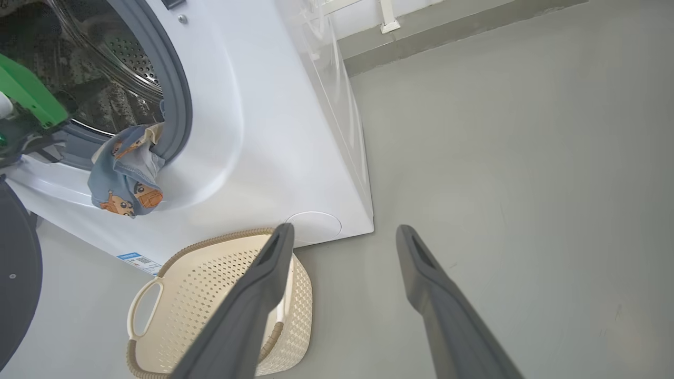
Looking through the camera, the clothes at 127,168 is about 35cm away.
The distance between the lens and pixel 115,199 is 36cm.
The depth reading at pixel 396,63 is 97cm.
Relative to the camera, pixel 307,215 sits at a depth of 46cm.
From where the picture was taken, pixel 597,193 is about 42cm away.
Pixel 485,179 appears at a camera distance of 51cm.
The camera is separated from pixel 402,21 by 101cm.
